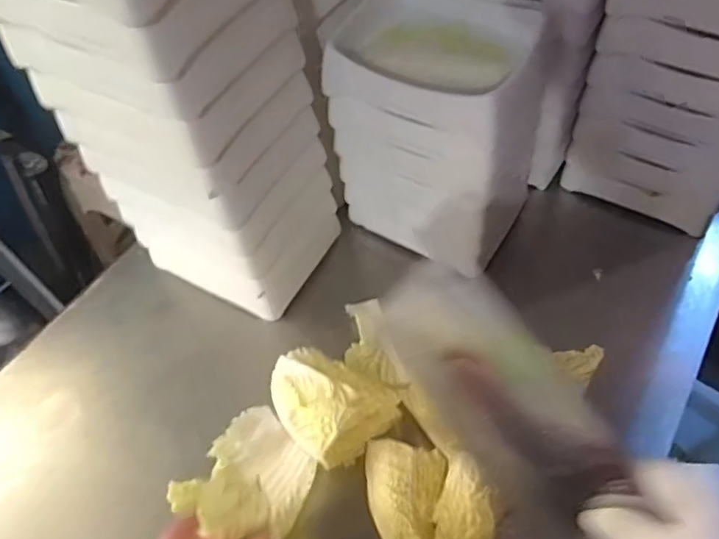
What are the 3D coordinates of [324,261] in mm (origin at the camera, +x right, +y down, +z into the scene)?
(-35, -9, 621)

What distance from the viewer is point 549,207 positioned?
2.125 ft

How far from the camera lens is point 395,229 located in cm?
58.7

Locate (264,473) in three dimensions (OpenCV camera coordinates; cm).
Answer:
(-7.5, 16.3, 48.4)

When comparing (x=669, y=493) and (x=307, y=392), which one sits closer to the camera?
(x=669, y=493)

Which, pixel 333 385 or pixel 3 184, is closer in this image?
pixel 333 385

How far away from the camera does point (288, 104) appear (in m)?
0.457

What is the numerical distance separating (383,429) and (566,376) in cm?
16.9

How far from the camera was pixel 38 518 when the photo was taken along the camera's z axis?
532mm

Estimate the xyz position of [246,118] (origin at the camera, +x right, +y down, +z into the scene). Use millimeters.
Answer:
(-77, -105, 412)

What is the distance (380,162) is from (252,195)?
12.7 centimetres

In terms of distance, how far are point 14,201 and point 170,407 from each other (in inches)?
35.06

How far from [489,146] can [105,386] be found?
0.419 meters

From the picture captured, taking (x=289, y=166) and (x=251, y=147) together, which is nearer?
(x=251, y=147)

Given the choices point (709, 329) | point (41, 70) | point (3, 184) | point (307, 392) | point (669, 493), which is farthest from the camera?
point (3, 184)

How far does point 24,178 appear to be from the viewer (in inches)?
45.38

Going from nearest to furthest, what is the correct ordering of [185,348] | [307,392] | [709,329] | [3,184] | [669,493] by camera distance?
[669,493] → [307,392] → [709,329] → [185,348] → [3,184]

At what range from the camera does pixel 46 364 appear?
57.8 cm

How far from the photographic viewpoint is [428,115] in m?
0.443

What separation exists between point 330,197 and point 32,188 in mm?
858

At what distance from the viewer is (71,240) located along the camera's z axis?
4.347 ft

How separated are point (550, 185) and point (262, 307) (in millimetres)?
330

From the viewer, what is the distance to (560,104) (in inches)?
21.31
